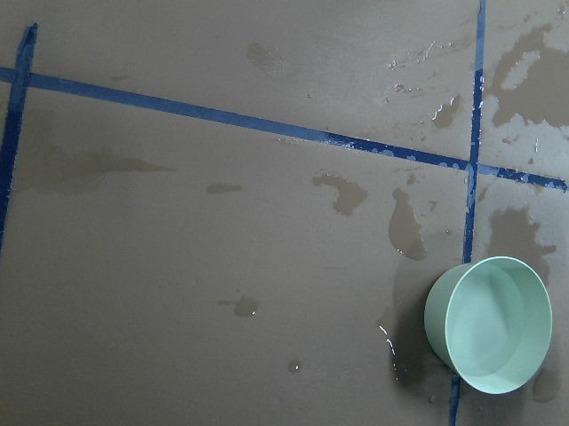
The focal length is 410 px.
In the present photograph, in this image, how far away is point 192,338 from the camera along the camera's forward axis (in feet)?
1.05

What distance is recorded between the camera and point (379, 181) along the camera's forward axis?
37.8 centimetres

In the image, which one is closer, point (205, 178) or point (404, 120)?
point (205, 178)

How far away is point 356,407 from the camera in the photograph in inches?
14.26

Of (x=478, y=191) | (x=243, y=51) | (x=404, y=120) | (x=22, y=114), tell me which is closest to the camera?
(x=22, y=114)

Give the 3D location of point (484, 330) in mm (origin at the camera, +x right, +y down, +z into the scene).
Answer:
(191, 110, 394)

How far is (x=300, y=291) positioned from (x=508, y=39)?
1.127 feet

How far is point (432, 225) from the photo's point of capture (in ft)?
1.29

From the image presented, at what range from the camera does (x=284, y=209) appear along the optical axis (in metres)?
0.35

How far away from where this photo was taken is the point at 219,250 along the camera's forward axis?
33.0 cm

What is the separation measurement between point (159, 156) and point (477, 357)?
0.34 m

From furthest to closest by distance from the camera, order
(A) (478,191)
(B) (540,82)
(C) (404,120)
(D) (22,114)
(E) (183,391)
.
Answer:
(B) (540,82)
(A) (478,191)
(C) (404,120)
(E) (183,391)
(D) (22,114)

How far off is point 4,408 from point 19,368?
0.03m

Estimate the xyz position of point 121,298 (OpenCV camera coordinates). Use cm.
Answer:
(-12.1, 6.2, 30.6)

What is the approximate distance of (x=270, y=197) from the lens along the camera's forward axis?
0.34 m

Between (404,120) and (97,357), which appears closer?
(97,357)

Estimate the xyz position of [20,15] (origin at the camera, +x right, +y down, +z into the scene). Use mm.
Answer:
(-188, -142, 292)

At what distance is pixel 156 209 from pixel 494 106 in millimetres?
349

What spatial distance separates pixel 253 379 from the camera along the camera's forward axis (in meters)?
0.33

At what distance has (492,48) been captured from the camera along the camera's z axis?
16.76 inches

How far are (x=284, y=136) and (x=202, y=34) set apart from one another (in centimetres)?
10.4
